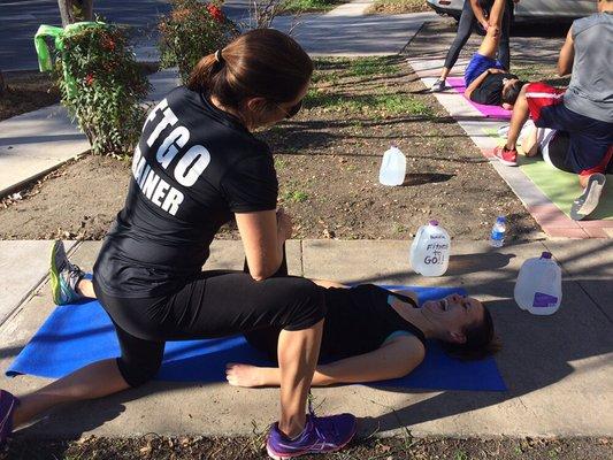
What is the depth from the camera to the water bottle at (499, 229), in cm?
385.9
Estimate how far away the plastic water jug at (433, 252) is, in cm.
349.4
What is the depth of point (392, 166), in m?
4.805
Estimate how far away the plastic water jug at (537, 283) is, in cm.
313.1
